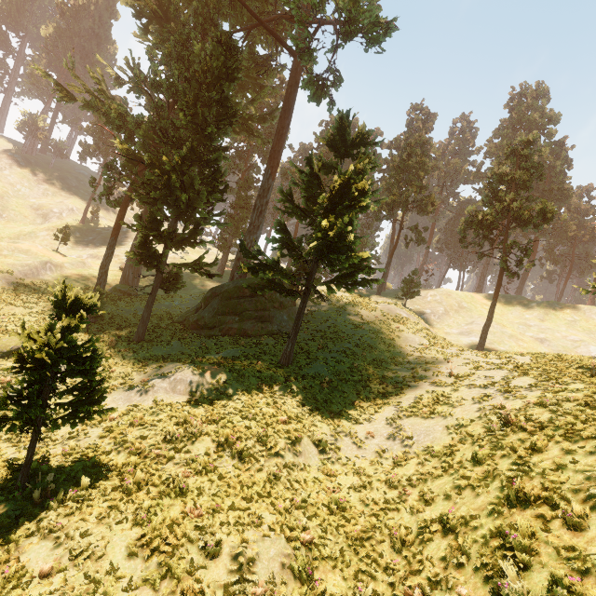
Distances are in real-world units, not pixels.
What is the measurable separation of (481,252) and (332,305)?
61.2ft

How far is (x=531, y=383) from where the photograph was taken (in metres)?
13.1

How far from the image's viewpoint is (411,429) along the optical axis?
13.4 metres

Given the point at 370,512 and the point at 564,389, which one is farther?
the point at 564,389

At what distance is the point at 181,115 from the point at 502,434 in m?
25.1

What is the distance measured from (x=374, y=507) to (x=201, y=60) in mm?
29713

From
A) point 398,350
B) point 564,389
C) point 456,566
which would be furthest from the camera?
point 398,350

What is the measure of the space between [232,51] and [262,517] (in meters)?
29.7

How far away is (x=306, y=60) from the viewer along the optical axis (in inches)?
832

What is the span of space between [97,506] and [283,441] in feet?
20.9

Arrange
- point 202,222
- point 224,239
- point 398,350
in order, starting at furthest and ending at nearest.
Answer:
1. point 224,239
2. point 398,350
3. point 202,222

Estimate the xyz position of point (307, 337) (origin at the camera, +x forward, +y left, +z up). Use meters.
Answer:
(25.14, -0.82, -3.34)

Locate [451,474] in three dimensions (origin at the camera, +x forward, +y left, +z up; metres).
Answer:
(9.97, -5.12, -5.90)

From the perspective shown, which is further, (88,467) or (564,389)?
(564,389)

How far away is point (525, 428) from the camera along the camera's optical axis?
981cm

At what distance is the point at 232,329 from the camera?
25922 mm

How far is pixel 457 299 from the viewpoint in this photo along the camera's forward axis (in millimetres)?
49188

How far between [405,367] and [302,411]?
1033 centimetres

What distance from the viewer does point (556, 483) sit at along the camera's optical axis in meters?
7.42

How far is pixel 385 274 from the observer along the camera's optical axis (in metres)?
43.7

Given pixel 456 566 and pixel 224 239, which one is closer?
pixel 456 566

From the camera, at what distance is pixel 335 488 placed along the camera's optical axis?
11094 mm

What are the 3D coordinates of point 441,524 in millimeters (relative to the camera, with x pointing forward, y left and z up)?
(8398, -4055, -6391)
